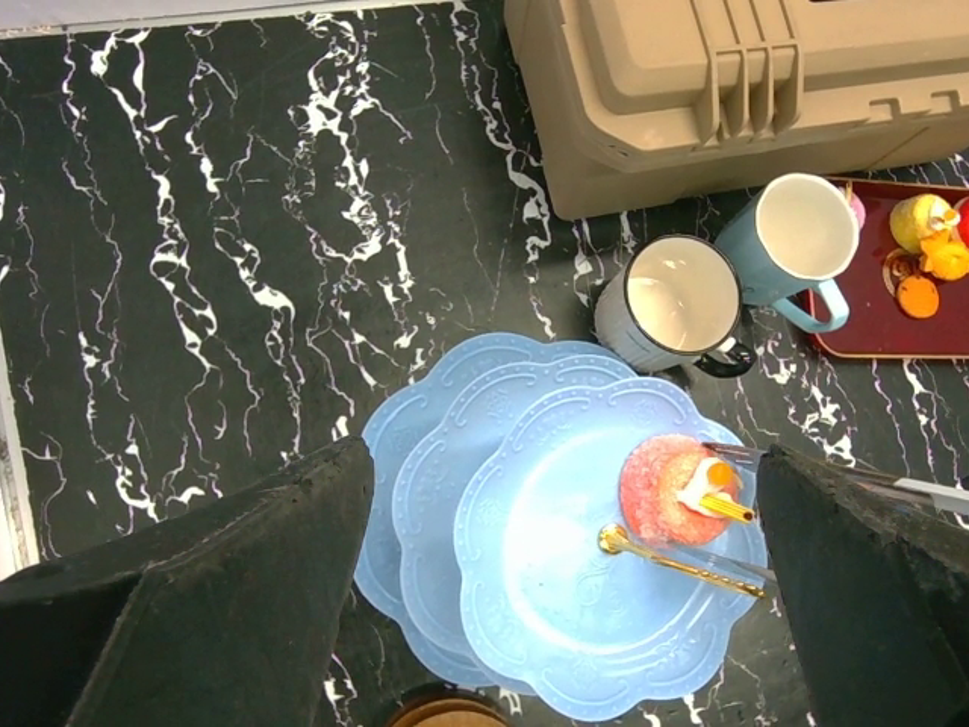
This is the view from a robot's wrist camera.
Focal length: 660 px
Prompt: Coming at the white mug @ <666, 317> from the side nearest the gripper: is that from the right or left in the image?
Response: Left.

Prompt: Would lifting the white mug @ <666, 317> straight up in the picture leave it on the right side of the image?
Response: Yes.

